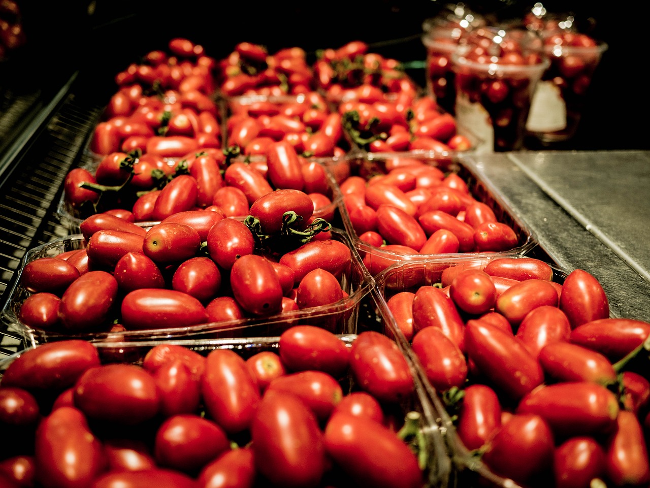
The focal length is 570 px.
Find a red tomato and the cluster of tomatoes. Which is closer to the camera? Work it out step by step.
Red tomato: at (574, 407), depth ≈ 24.3 cm
Cluster of tomatoes: at (192, 270), depth ≈ 29.7 cm
Depths: 24.3 < 29.7
Closer: red tomato
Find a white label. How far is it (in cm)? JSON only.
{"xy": [476, 122], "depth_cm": 53.4}
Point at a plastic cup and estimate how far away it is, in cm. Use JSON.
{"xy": [498, 84], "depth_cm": 50.5}
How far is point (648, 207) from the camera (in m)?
0.391
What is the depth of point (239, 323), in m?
0.290
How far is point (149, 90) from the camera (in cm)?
58.8
